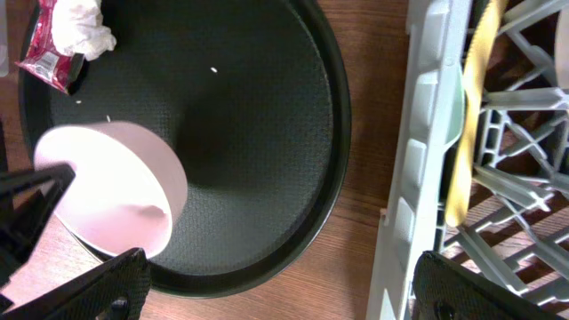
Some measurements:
Q1. From the gripper's fingertips, what is the position of the red wrapper, in centimeters? Axes: x right, y down, z forward.
A1. (-23.6, -13.0, 20.4)

Q2. Report the 3D vector pointing from the gripper's fingertips to the white tissue scrap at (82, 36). Axes: x right, y down, z forward. Units: centimeters.
A2. (-19.0, -15.2, 17.7)

